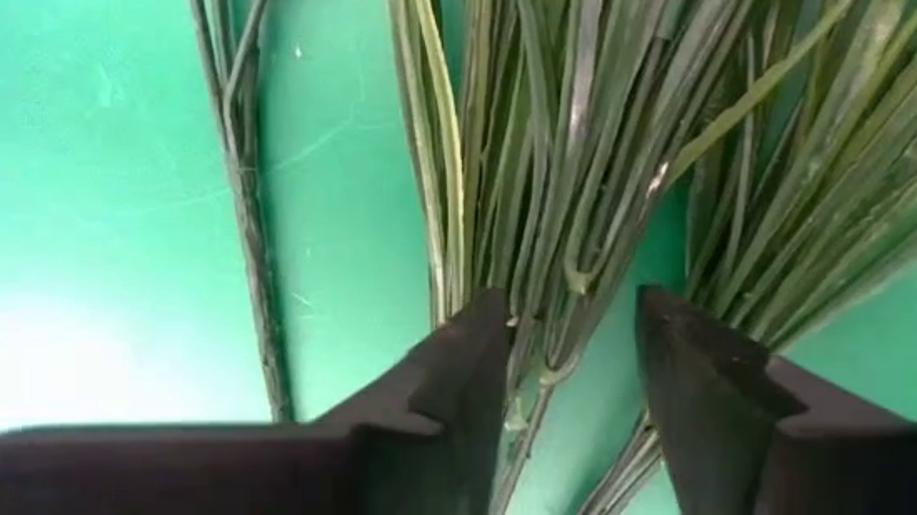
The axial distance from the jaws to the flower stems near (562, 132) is 1.4 centimetres.
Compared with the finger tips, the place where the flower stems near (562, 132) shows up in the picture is higher.
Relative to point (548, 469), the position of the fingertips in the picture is higher.
